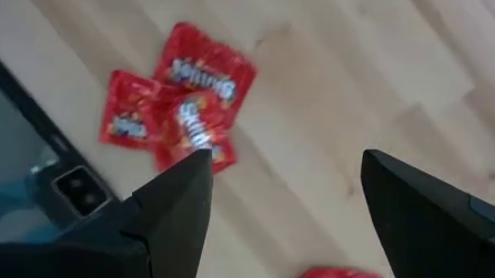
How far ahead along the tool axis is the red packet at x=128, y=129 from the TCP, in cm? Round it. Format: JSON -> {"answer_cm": 20}
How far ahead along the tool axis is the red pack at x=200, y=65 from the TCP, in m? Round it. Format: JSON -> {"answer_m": 0.21}
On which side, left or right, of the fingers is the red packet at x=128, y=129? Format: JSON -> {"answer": "left"}
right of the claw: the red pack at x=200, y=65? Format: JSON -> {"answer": false}
